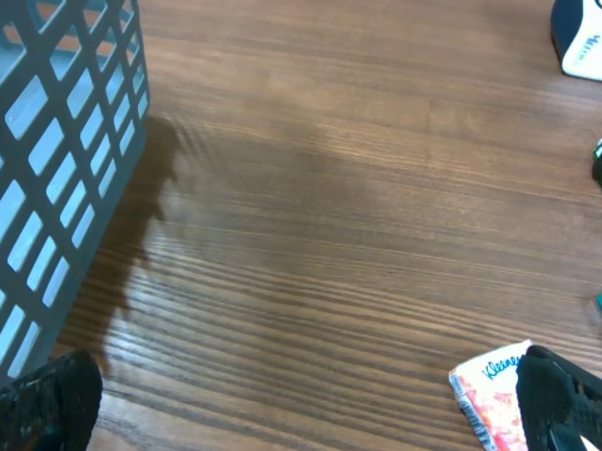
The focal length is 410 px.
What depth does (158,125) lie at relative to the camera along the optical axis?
356mm

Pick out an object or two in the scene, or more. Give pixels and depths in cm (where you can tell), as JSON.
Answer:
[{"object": "small red-and-white tissue pack", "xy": [492, 388], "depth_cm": 23.0}, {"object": "grey mesh basket", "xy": [21, 149]}]

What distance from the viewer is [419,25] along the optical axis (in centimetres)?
47.9

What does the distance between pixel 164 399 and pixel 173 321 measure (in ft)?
0.155

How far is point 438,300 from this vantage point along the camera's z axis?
11.31 inches

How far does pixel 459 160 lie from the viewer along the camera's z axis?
363mm

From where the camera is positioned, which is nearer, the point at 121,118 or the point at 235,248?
the point at 121,118

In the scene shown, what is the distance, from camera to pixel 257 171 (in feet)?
1.108

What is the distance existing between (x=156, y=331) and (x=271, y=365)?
0.076 meters

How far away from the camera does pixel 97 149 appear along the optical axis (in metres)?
0.236

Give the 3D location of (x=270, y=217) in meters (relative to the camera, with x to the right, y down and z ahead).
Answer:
(-0.023, -0.006, 0.314)

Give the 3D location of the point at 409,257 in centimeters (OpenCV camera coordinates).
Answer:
(8.2, 2.4, 30.4)

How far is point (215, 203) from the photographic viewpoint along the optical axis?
316mm

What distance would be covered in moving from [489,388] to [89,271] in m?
0.264

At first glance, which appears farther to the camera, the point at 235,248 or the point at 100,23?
the point at 235,248

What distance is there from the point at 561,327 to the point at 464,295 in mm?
71

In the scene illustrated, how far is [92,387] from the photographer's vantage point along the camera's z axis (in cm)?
9.1
